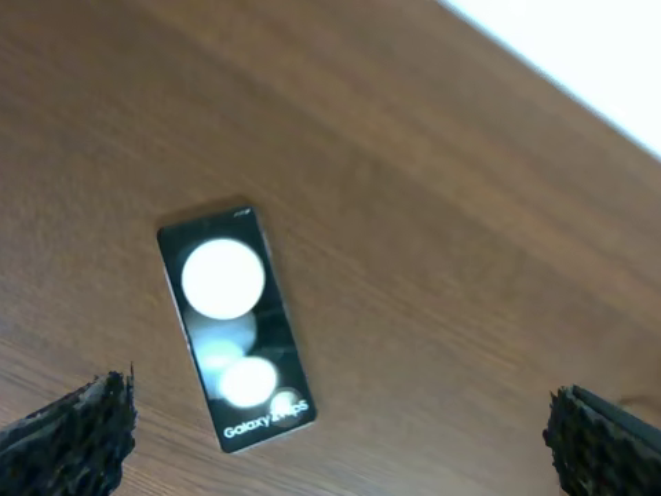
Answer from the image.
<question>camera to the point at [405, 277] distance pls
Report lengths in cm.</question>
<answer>Estimated at 34.9 centimeters.</answer>
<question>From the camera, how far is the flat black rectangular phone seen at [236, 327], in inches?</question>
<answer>Approximately 12.5 inches.</answer>
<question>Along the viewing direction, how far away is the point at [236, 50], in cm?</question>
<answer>Close to 34.2 centimeters.</answer>
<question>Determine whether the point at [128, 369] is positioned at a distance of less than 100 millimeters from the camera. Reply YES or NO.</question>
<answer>NO.</answer>
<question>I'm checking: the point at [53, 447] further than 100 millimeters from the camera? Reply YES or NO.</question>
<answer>NO.</answer>
